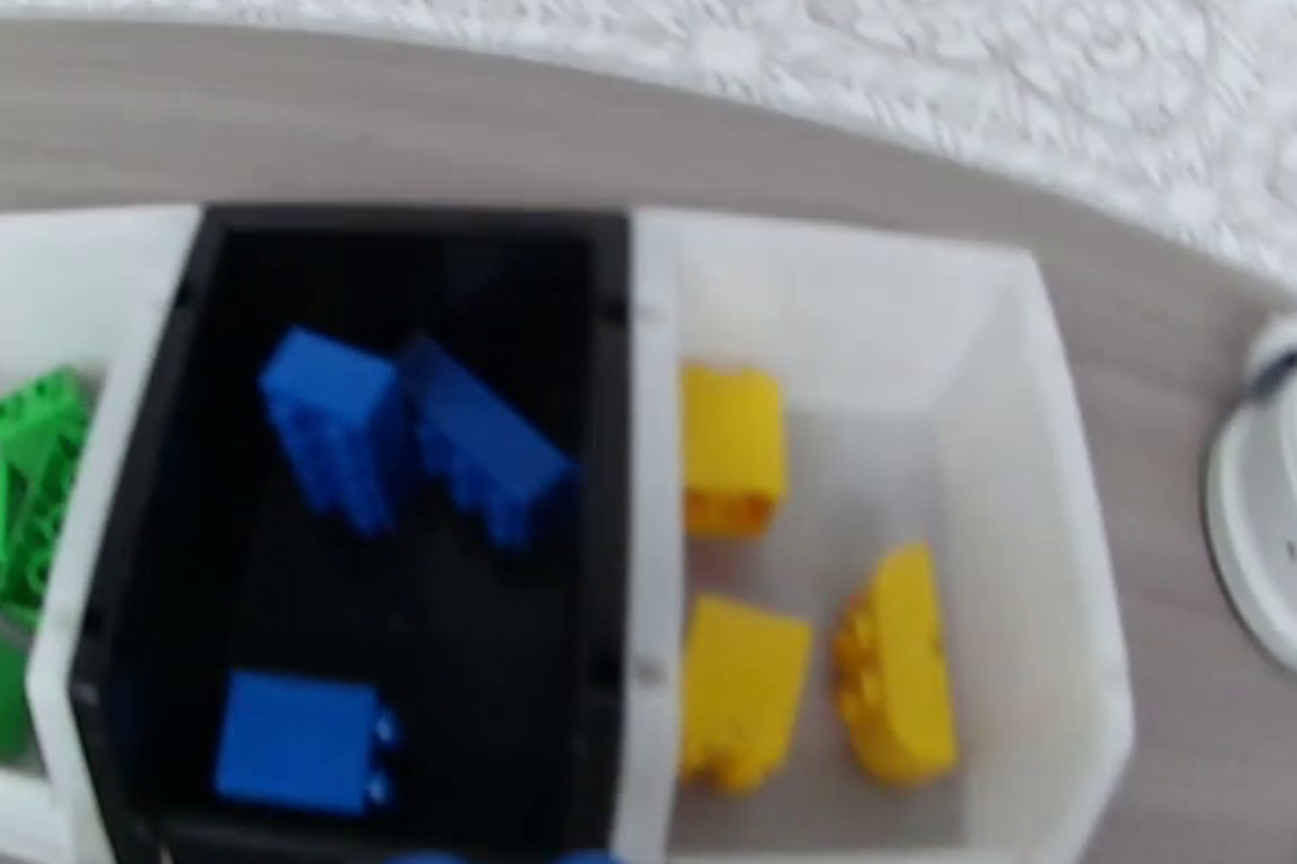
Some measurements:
**If some code reports x(the small blue lego at column 332, row 393) < x(the yellow brick at column 747, row 656) for this photo, which way across the image, right or left, does its x-axis run?
a: right
b: left**
a

**Suppose the image were accidentally flipped horizontally. Would the small blue lego at column 332, row 393 then show up to the left or right of the yellow brick at column 747, row 656?
a: right
b: left**
a

